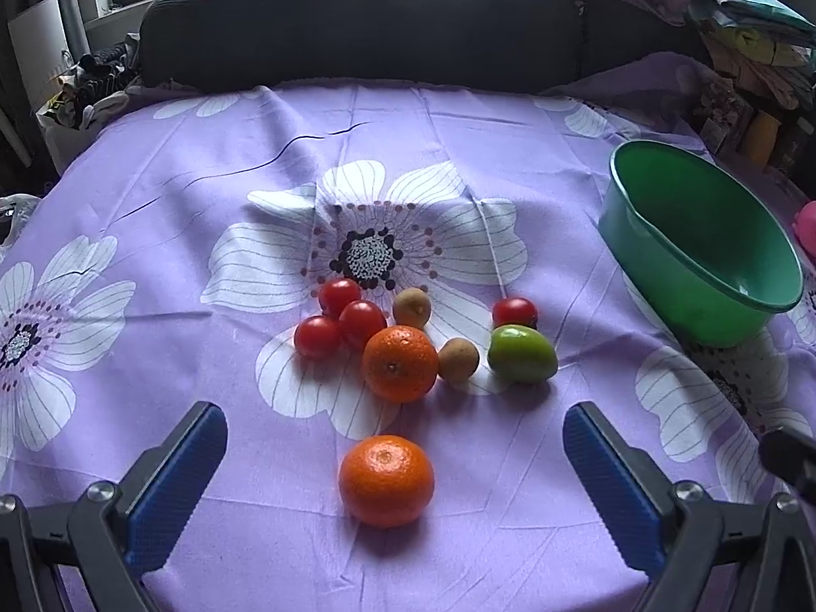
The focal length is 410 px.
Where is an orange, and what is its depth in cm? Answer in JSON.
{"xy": [385, 477], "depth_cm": 16.2}
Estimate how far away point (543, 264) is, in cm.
28.5
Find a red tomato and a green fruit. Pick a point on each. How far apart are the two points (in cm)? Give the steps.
Red tomato: pixel (316, 339), depth ≈ 23.5 cm
Green fruit: pixel (521, 355), depth ≈ 22.4 cm
Offset in the image plane ≈ 12.0 cm
Depth offset = 23.5 − 22.4 = 1.1 cm
Distance = √(offset in the image plane² + depth offset²) = √(12.0² + 1.1²) = 12.1 cm
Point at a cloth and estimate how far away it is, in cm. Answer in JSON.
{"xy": [161, 277], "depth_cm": 26.5}
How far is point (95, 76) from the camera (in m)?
0.461
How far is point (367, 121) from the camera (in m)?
0.443
